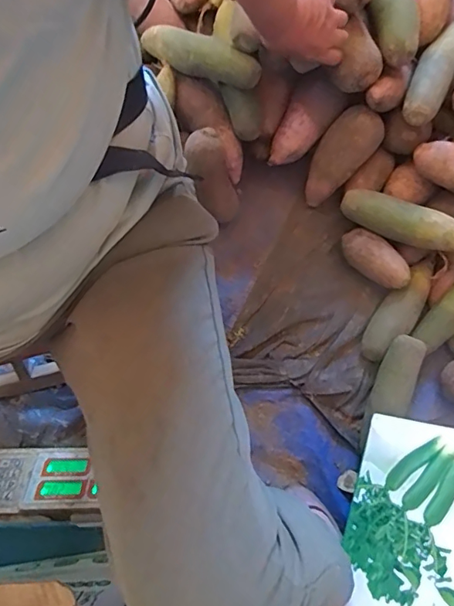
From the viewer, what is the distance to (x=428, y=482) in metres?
0.55

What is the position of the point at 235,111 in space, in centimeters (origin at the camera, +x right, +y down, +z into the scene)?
(1.3, -28.2, 70.9)

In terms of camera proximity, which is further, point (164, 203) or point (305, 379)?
point (305, 379)

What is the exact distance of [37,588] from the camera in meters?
0.31

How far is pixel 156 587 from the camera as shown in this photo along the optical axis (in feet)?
0.93

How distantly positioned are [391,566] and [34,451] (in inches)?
19.72

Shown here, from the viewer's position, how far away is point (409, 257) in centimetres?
73.5

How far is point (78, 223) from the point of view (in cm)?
31.8

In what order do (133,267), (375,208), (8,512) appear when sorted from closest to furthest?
(133,267)
(8,512)
(375,208)

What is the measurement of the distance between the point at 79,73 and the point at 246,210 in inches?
22.66

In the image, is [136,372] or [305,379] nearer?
[136,372]

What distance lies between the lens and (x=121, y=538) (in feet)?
0.99

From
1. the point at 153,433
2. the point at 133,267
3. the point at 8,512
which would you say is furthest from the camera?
the point at 8,512

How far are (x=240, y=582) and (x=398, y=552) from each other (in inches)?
13.32

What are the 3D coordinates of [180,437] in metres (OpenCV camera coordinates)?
(-0.030, 0.087, 0.309)

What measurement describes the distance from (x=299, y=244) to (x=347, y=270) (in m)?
0.09

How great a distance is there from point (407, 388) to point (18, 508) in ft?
1.80

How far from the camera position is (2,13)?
0.605 ft

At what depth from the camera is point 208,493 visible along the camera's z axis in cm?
29.3

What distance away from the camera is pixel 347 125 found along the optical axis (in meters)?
0.71

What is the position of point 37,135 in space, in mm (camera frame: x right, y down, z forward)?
(-86, -76, 219)

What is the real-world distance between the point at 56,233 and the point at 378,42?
54.7cm

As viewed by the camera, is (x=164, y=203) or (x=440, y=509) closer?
(x=164, y=203)
